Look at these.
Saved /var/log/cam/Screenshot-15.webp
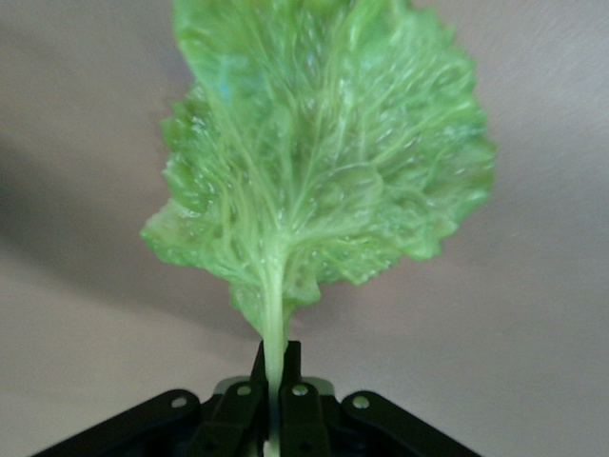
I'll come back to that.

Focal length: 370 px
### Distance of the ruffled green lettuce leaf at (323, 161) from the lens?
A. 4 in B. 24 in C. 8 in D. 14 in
A.

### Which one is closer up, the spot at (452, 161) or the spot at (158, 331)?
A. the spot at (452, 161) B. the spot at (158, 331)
A.

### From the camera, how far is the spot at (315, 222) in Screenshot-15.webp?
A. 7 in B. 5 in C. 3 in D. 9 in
B.

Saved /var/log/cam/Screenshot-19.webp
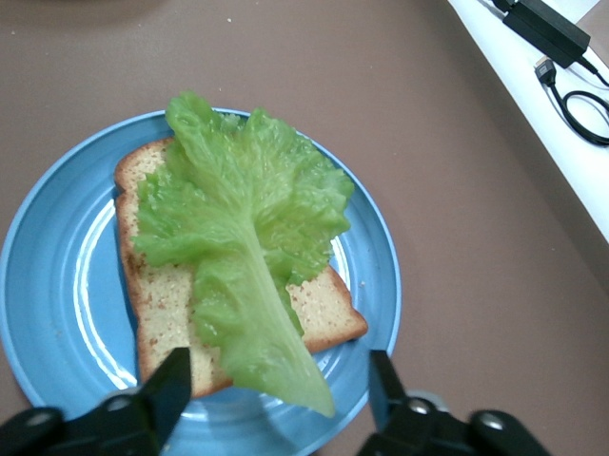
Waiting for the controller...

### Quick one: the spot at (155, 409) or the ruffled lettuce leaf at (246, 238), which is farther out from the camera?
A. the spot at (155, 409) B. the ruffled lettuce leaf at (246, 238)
B.

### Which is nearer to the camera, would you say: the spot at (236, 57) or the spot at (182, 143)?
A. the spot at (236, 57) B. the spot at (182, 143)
B.

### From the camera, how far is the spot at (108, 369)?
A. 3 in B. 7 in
B.

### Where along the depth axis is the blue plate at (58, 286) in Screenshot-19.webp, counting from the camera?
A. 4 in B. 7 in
B.

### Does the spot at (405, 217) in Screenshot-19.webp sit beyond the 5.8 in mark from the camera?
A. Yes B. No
A.

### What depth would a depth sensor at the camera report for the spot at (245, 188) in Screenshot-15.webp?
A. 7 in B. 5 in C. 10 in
B.

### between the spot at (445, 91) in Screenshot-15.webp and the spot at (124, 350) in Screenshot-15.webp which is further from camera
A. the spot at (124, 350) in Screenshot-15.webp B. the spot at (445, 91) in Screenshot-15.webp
A.

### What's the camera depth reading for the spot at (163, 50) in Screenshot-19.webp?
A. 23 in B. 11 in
B.

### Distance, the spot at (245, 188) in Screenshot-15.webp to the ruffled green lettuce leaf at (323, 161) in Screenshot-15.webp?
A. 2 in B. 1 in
B.

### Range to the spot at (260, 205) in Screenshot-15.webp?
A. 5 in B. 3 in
A.

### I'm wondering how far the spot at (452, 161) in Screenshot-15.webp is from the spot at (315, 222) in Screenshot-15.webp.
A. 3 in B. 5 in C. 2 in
C.

